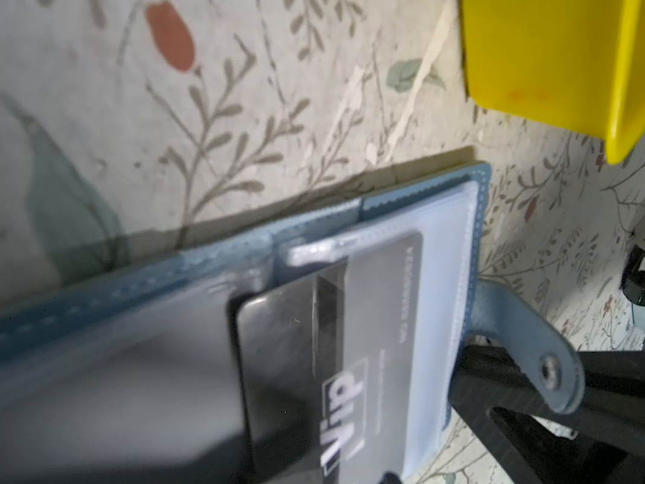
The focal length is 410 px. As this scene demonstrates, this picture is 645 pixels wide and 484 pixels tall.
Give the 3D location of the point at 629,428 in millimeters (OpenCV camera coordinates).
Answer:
(86, 49, 114)

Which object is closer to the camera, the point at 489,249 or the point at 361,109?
the point at 361,109

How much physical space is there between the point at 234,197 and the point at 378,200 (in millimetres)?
37

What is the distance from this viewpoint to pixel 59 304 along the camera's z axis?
5.9 centimetres

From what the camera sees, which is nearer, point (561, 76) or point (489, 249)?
point (561, 76)

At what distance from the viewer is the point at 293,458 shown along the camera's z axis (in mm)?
97

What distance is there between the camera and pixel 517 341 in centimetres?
12.9

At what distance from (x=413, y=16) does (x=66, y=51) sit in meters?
0.07

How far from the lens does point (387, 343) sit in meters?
0.11

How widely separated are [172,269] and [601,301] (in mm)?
341

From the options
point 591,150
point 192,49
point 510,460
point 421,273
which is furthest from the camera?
point 591,150

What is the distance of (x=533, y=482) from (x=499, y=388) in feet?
0.11

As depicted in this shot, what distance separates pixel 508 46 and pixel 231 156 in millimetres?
72

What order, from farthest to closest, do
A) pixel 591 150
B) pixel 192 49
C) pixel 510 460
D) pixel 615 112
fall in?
pixel 591 150
pixel 510 460
pixel 615 112
pixel 192 49

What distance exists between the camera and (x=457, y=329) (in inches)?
5.49

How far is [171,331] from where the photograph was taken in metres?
0.07

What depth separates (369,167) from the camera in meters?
0.10

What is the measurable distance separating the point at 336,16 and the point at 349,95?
0.048 feet

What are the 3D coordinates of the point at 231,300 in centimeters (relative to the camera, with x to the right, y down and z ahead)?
(-1.8, 1.1, 7.6)

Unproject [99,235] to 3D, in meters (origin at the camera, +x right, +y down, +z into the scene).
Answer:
(-0.035, -0.001, 0.064)

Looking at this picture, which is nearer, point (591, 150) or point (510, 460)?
point (510, 460)

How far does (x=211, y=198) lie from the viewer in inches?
2.97

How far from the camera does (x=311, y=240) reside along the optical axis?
8.6 centimetres
